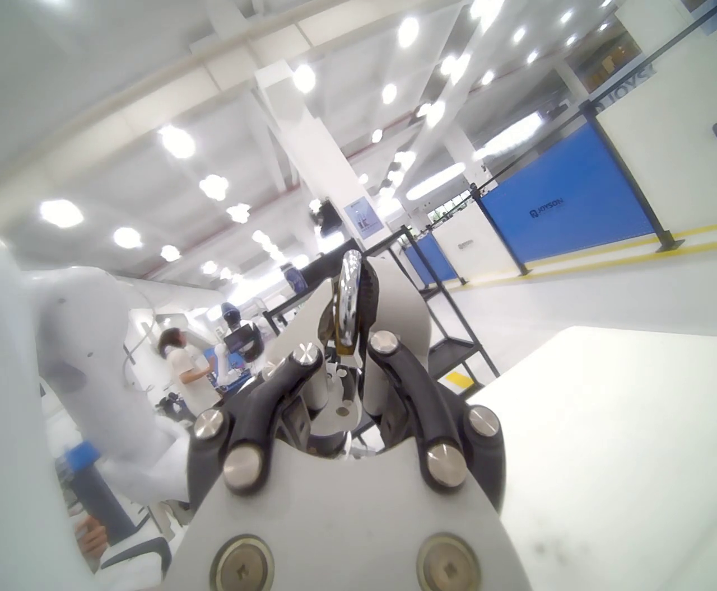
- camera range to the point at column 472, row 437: 0.07m
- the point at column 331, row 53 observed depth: 3.55m
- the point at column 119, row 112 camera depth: 3.05m
